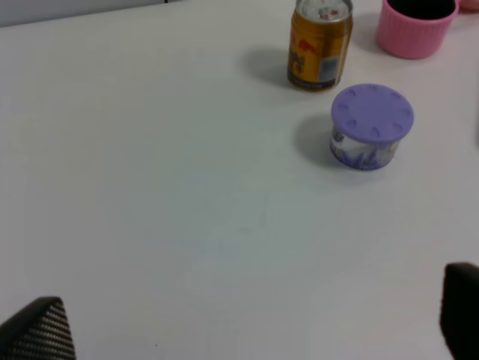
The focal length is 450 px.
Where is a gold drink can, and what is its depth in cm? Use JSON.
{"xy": [320, 44], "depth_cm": 47.8}
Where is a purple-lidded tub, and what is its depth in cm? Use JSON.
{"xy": [372, 125], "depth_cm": 43.4}
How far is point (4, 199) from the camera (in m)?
0.44
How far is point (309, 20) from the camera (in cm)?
46.2
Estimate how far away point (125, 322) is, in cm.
36.6
